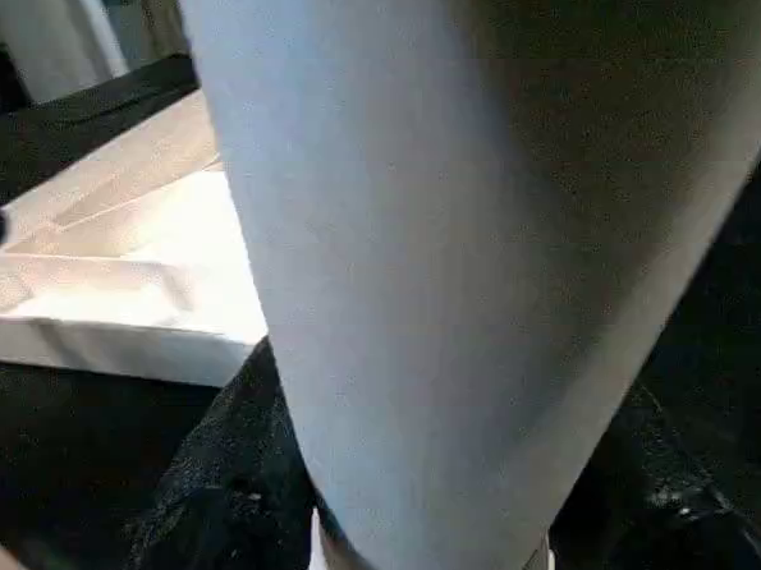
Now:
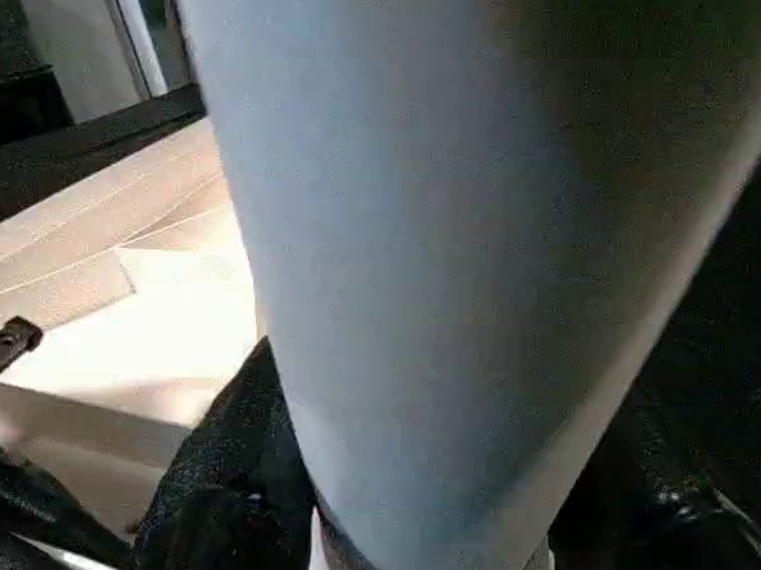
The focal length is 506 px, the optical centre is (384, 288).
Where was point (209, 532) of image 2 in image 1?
on the gripper
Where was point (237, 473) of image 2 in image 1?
on the gripper
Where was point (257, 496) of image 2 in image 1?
on the gripper
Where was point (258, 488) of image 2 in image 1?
on the gripper
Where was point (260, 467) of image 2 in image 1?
on the gripper
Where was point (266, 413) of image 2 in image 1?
on the gripper
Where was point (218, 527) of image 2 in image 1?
on the gripper
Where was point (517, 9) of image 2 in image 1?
on the gripper
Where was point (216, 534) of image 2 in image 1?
on the gripper
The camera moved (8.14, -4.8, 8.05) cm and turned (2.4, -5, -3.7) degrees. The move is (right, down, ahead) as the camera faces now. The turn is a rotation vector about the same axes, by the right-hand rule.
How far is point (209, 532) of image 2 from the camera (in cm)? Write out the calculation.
In image 1: it moves with the camera, so can't triangulate
Estimated depth ≈ 6.3 cm
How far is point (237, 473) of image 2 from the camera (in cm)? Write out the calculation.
In image 1: it moves with the camera, so can't triangulate
Estimated depth ≈ 7.1 cm
